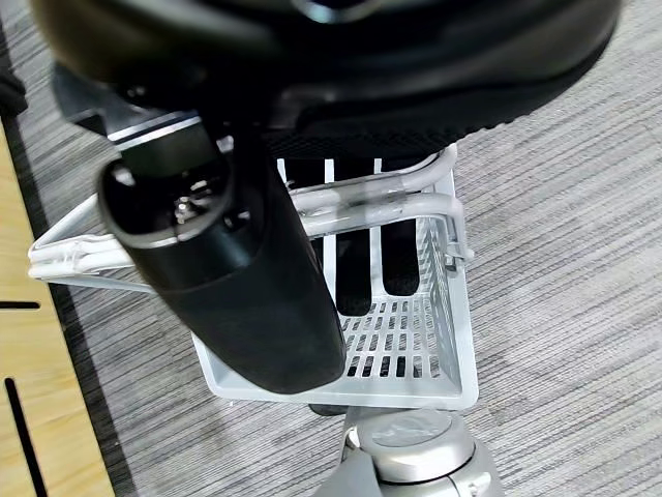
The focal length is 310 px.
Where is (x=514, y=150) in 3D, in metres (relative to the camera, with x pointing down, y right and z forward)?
(-0.192, 0.334, 0.561)

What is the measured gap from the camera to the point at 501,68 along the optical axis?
0.171ft

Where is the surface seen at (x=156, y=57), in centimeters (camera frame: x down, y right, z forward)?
(-2.8, -2.5, 4.4)

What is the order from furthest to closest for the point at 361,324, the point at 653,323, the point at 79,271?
the point at 653,323
the point at 361,324
the point at 79,271

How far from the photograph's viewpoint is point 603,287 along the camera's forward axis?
0.512 m

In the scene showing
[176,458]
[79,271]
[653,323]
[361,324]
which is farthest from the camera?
[176,458]

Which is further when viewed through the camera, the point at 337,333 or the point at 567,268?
the point at 567,268

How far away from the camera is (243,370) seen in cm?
7.7

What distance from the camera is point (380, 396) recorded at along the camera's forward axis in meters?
0.254

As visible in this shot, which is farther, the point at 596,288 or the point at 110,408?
the point at 110,408

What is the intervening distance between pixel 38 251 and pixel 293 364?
206 mm

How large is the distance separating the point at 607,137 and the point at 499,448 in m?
0.563

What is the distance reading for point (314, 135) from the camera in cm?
6.3

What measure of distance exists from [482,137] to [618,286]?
338 millimetres

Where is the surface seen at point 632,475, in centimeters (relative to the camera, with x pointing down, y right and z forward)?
(34.5, 47.8, 47.3)

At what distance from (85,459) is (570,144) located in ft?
3.221

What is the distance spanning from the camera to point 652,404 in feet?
1.578

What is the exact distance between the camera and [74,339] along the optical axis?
65.3cm

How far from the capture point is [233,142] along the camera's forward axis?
0.056m

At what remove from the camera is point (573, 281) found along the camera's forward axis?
1.709 ft

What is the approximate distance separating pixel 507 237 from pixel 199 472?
0.712 metres

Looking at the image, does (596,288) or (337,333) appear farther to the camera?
(596,288)

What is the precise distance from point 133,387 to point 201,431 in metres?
0.165
